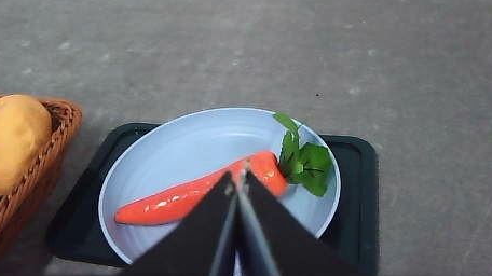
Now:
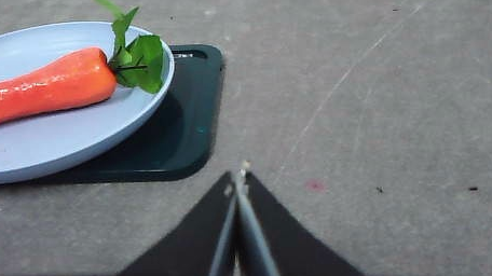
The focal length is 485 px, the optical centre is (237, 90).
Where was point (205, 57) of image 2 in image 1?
[359, 154]
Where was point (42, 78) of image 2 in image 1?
hidden
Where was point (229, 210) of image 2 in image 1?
on the gripper
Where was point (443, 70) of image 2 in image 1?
out of view
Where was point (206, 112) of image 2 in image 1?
[369, 223]
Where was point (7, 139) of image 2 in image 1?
hidden
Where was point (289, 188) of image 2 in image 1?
out of view
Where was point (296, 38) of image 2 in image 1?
[446, 134]
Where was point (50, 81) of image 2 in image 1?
hidden
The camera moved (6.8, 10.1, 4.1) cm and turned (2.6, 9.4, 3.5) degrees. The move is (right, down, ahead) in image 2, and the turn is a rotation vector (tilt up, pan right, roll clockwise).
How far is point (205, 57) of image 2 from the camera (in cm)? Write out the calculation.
Match in image 1: (359, 154)
Lens distortion: small
With the camera's turn undone = (359, 154) rotated by (-2.6, -9.4, -3.5) degrees = (282, 169)
Shift in y = 169 - 57 = 112 px
Pixels from centre = 169 - 90 = 79 px
Depth = (focal length × move down - pixels from centre × move ahead) / shift = (485 × 10.1 - 79 × 4.1) / 112 = (4898.5 - 323.9) / 112 = 4574.6 / 112 = 40.8 cm
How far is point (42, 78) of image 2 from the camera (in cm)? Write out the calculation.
Match in image 1: hidden, so can't triangulate
Depth ≈ 33.6 cm
